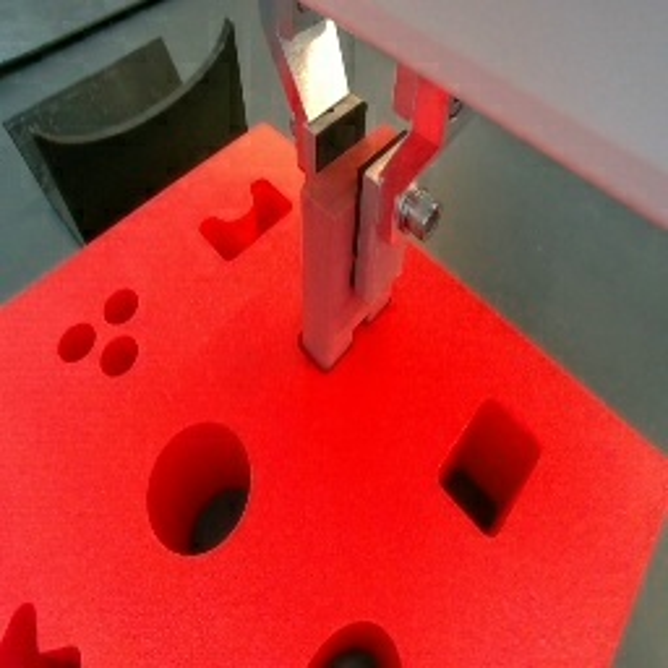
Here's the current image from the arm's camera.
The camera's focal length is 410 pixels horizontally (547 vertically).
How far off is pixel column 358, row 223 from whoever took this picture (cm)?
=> 13.4cm
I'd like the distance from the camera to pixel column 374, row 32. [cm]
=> 8.2cm
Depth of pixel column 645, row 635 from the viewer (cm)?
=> 16.5cm
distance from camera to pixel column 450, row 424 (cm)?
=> 15.0cm
